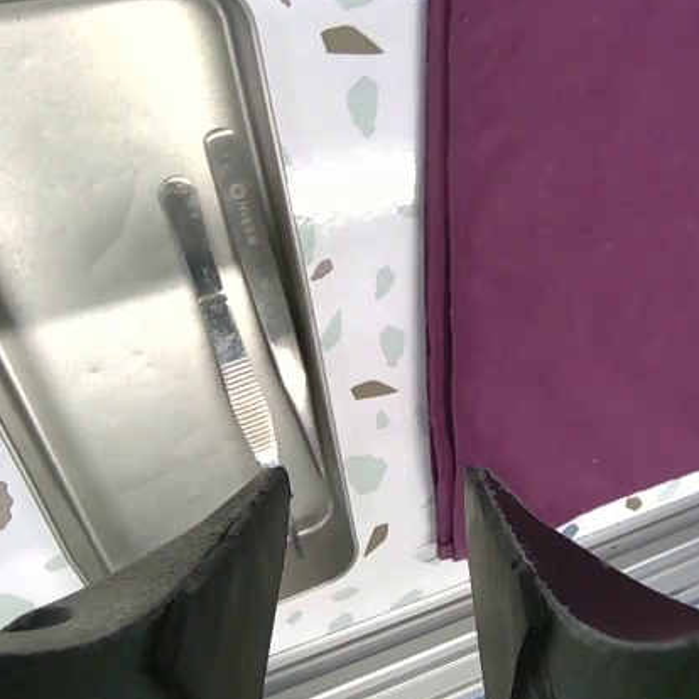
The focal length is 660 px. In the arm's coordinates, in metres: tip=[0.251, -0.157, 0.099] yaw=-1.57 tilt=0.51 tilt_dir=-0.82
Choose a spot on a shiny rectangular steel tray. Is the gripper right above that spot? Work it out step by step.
Shiny rectangular steel tray: pixel (29, 122)
Where the gripper would land: (286, 320)
Gap right in the image ≈ -0.062 m
Gap up in the image ≈ 0.066 m
Image right, in the arm's axes = (cos(yaw), sin(yaw)) = (cos(-1.57), sin(-1.57)) = (0.001, -1.000)
Image up, in the arm's axes = (-sin(yaw), cos(yaw)) = (1.000, 0.001)
Move = gap right × image right + gap up × image up = -0.062 × (0.001, -1.000) + 0.066 × (1.000, 0.001) = (0.066, 0.062) m
Target = tip + move = (0.251, -0.157) + (0.066, 0.062) = (0.317, -0.095) m
Length of the move = √(0.066² + 0.062²) = 0.091 m
Lined up (within 0.02 m)? 0.091 ≥ 0.02, so no
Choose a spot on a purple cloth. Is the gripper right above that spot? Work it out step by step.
Purple cloth: pixel (686, 149)
Where the gripper would land: (286, 320)
Gap right in the image ≈ 0.159 m
Gap up in the image ≈ 0.046 m
Image right, in the arm's axes = (cos(yaw), sin(yaw)) = (cos(-1.57), sin(-1.57)) = (0.001, -1.000)
Image up, in the arm's axes = (-sin(yaw), cos(yaw)) = (1.000, 0.001)
Move = gap right × image right + gap up × image up = 0.159 × (0.001, -1.000) + 0.046 × (1.000, 0.001) = (0.046, -0.159) m
Target = tip + move = (0.251, -0.157) + (0.046, -0.159) = (0.297, -0.316) m
Length of the move = √(0.046² + (-0.159)²) = 0.166 m
Lined up (within 0.02 m)? 0.166 ≥ 0.02, so no
